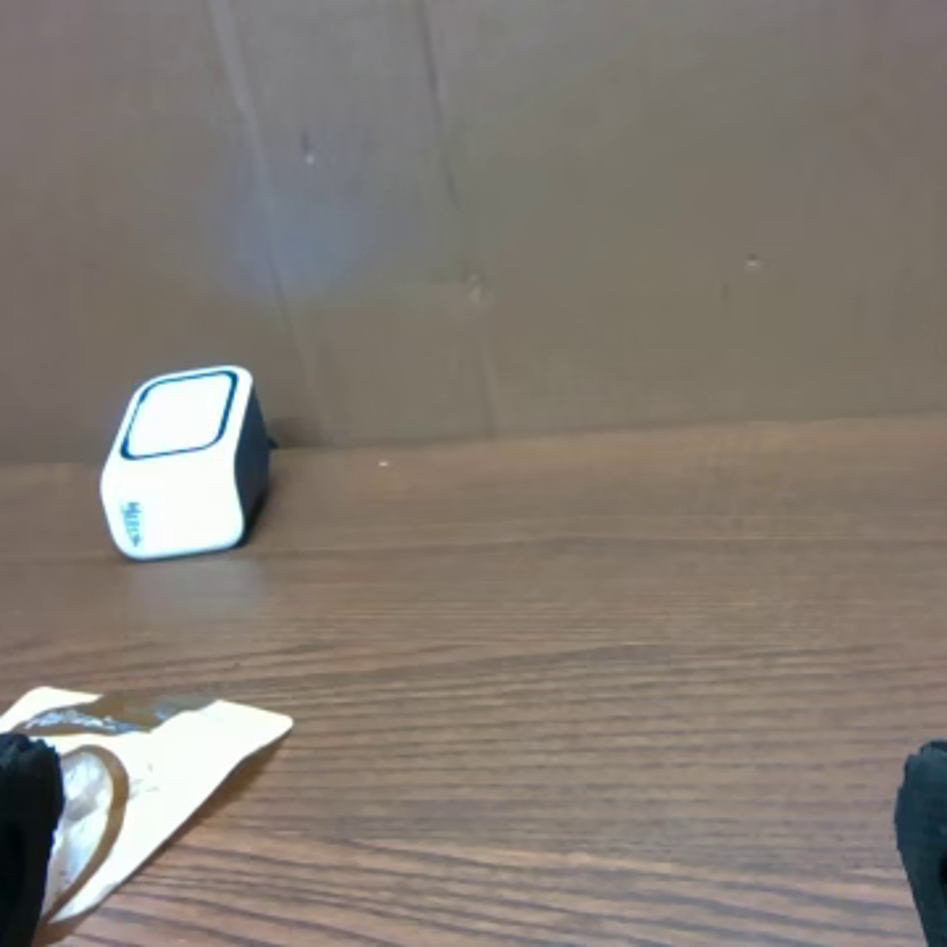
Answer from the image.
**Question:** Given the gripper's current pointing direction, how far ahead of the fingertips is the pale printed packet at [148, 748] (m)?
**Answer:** 0.230 m

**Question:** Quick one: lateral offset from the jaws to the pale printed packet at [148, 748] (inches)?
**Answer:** left by 6.3 in

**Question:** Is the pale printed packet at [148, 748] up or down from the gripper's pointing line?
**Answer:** down

